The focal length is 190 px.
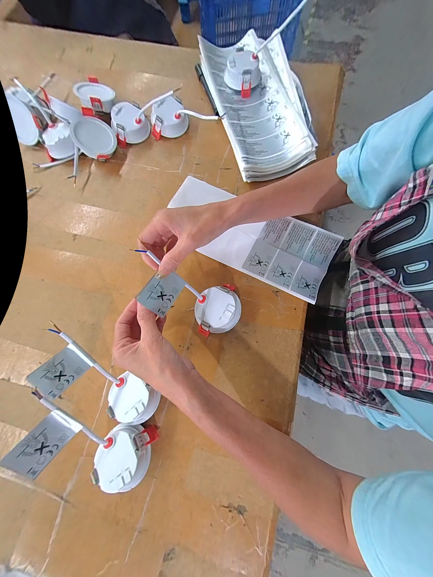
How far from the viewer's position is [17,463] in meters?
0.189

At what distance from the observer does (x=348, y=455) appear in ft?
2.952

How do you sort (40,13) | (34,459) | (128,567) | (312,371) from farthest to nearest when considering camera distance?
(40,13) → (312,371) → (128,567) → (34,459)

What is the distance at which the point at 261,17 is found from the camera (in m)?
1.377

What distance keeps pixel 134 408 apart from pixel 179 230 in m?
0.236

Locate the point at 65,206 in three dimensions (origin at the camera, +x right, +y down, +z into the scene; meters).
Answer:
(-0.286, -0.156, 0.351)

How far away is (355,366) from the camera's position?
25.4cm

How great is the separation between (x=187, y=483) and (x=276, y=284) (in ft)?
1.002

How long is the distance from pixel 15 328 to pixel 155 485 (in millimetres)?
320

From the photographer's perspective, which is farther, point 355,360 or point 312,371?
point 312,371

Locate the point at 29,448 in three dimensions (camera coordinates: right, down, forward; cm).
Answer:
(-19.8, 16.9, 19.7)

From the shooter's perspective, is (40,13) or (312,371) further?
(40,13)

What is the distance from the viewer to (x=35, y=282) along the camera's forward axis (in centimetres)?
31.6

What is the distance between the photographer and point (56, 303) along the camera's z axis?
309mm

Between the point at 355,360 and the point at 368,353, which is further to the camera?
the point at 355,360

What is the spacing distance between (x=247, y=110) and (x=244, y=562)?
2.299 feet

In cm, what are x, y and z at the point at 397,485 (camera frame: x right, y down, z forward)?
(16.4, 17.9, 16.9)

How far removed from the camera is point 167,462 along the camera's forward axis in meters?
0.258

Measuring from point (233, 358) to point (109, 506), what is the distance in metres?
0.254

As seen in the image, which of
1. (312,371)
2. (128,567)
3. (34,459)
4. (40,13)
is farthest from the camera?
(40,13)

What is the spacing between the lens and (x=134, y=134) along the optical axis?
364mm

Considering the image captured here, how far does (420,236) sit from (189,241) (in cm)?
23.6

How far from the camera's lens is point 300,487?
0.191m
